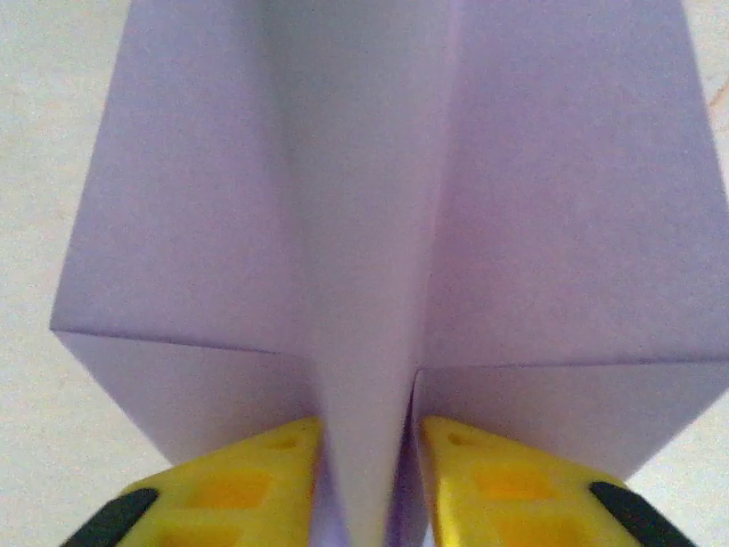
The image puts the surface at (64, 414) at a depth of 94 mm.
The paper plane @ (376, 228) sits 91 mm from the camera.
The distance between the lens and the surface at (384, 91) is 89 mm.
